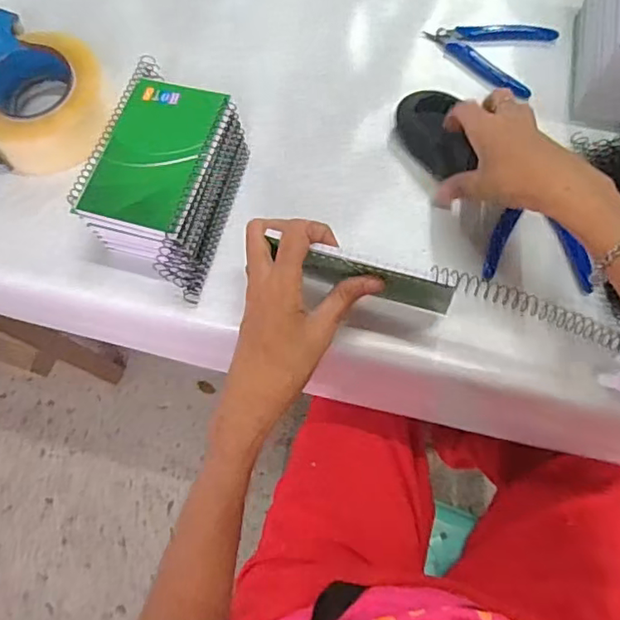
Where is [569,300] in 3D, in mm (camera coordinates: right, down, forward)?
(204, -11, 463)

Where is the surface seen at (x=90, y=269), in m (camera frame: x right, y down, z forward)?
(-0.196, -0.038, 0.488)

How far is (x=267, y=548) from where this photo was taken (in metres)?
0.58

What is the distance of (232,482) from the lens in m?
0.36

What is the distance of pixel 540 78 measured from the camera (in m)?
0.53

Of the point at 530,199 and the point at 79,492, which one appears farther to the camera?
the point at 79,492

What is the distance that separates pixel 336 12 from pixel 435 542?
1.856 ft

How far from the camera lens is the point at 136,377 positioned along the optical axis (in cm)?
122.7

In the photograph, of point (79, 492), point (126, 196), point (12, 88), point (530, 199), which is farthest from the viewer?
point (79, 492)

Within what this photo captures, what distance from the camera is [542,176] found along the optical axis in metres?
0.37

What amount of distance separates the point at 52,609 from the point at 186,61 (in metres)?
1.04

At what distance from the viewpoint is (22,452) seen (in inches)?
45.90

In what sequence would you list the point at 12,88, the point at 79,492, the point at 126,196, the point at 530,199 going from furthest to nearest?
the point at 79,492 > the point at 12,88 > the point at 126,196 > the point at 530,199

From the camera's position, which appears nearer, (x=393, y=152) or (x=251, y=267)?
(x=251, y=267)

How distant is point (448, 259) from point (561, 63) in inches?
9.42

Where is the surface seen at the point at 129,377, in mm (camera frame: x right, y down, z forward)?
(-396, 140, 1223)

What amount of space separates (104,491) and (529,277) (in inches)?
39.05

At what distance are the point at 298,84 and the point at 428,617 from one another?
1.484 ft

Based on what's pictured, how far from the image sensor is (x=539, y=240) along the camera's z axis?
0.47 metres

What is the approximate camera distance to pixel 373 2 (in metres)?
0.55

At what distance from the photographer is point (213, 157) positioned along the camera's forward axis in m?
0.43

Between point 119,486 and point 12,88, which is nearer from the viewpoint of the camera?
point 12,88

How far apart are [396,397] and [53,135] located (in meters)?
0.41
